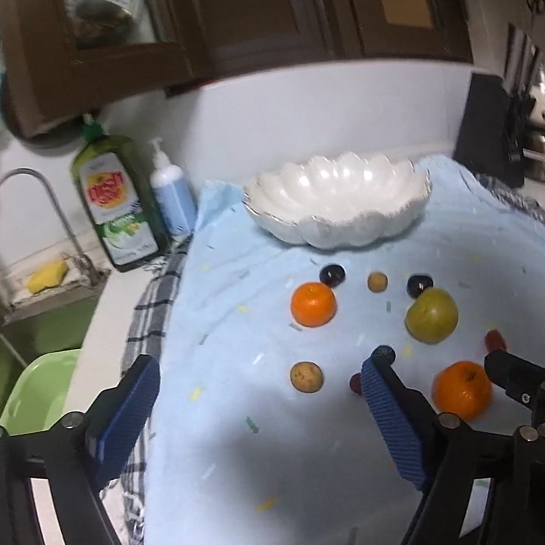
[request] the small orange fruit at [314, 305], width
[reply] around 4.5cm
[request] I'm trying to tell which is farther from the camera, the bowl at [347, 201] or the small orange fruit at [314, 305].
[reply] the bowl
